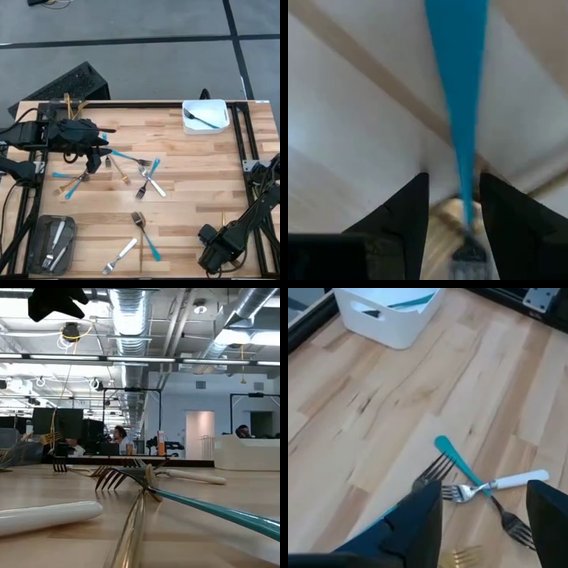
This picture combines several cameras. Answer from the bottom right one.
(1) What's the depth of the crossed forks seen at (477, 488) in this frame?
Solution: 15.4 in
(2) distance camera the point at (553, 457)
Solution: 17.2 in
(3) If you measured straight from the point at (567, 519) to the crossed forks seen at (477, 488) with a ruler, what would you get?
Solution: 12.9 in
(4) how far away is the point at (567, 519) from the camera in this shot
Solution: 2.8 in
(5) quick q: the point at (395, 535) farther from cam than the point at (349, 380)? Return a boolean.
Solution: false
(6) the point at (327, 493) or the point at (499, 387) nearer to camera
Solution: the point at (327, 493)
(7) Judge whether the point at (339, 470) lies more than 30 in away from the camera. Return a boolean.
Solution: false
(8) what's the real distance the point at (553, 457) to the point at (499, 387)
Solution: 5.7 in
